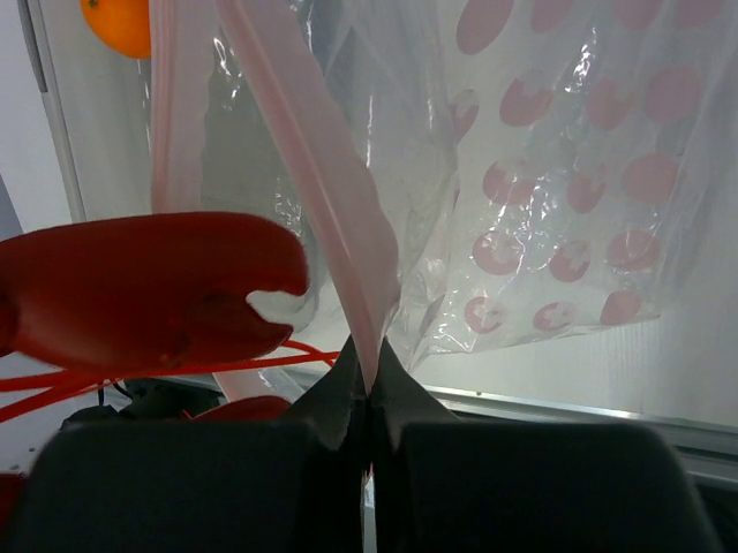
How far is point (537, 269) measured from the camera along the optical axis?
1.105 feet

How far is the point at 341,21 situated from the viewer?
0.328 m

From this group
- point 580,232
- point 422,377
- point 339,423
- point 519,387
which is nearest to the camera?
point 339,423

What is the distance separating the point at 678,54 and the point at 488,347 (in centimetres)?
23.5

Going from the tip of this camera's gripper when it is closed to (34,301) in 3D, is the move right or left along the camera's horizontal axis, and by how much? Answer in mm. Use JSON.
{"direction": "left", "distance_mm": 75}

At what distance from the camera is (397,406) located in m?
0.085

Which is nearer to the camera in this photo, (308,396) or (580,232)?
(308,396)

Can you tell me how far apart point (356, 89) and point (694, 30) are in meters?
0.213

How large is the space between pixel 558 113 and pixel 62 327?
29.9 centimetres

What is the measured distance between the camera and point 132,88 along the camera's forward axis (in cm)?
47.6

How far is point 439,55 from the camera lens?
31.9cm

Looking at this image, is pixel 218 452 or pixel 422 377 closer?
pixel 218 452

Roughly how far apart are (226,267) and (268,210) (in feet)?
1.009

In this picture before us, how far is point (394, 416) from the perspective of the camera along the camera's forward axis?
0.078 metres

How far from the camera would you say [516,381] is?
378 mm

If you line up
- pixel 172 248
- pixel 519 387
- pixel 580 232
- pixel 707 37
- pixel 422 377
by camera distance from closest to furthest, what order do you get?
1. pixel 172 248
2. pixel 707 37
3. pixel 580 232
4. pixel 519 387
5. pixel 422 377

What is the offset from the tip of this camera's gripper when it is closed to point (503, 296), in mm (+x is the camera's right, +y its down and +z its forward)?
(104, -7, 206)

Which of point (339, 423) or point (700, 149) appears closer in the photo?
point (339, 423)

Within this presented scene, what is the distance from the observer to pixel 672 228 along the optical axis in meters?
0.287

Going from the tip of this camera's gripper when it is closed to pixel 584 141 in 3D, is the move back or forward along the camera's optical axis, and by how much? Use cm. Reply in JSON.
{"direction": "forward", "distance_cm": 14.5}

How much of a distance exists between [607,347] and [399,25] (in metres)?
0.278

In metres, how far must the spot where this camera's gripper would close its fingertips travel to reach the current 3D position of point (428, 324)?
0.235

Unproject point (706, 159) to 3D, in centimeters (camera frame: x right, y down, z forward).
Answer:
(19.9, -7.3, 26.7)

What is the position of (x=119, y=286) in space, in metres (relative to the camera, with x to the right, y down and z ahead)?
(-0.062, 0.001, 0.110)

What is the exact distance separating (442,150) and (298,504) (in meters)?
0.329

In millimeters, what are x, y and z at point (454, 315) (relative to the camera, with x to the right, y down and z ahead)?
(68, 28, 376)

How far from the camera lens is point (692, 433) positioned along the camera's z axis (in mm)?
323
